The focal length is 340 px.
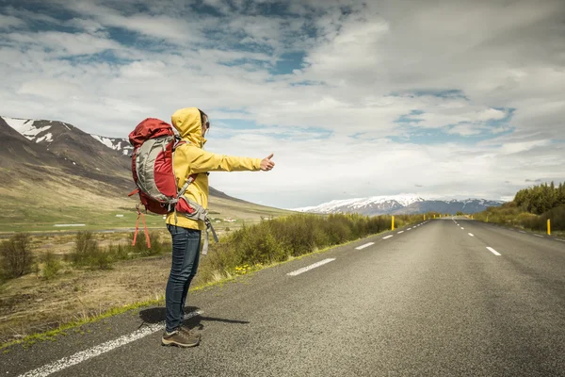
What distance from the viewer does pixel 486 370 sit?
262 cm

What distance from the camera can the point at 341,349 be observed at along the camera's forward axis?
3.03 metres

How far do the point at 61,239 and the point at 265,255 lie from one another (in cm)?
3683

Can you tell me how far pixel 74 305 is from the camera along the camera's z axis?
408 inches

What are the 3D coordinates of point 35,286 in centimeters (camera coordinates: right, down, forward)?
(-983, 388, 1364)

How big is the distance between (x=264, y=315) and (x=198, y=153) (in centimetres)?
206

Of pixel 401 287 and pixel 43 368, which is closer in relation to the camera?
pixel 43 368

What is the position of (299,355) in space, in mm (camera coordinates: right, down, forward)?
(146, 1404, 2881)

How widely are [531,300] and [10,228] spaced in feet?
267

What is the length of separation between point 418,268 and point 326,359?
17.3 feet

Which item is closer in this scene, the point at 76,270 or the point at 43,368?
the point at 43,368

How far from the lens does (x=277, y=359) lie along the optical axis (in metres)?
2.81

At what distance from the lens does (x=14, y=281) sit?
1467 cm

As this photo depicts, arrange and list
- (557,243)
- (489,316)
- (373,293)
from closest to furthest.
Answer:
(489,316)
(373,293)
(557,243)

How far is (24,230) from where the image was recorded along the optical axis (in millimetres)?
58281

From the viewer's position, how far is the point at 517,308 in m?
4.35

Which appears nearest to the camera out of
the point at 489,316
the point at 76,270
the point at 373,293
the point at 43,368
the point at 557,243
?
the point at 43,368

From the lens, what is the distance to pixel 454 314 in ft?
13.4

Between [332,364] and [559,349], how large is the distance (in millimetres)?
2083

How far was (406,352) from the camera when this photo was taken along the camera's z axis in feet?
9.74

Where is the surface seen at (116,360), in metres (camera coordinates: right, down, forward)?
(-1.36, 1.41, 2.81)

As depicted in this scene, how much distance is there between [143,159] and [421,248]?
34.2 feet

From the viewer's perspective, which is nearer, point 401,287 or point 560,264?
point 401,287
